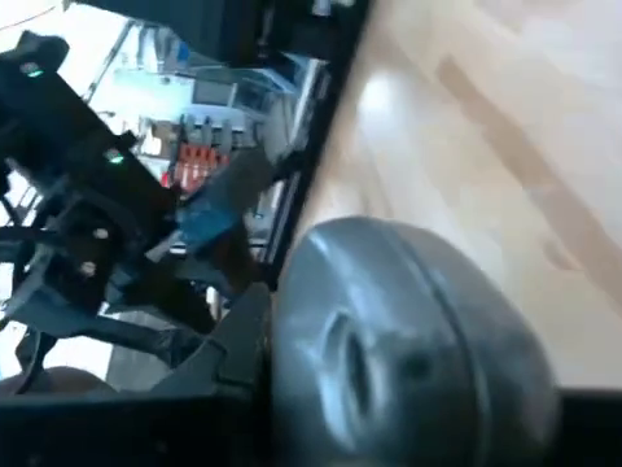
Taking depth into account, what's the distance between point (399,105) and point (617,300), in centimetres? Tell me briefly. Looks like 21.1 cm.
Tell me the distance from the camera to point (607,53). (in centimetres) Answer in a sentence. Point (607,53) sits about 15.7 cm away.
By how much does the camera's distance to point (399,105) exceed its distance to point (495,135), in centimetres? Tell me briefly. Estimated 10.7 cm.
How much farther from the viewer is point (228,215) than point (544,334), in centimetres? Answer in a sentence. Point (228,215) is farther by 3.6 cm.
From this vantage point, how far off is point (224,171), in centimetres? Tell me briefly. Roughly 20.2 cm from the viewpoint.
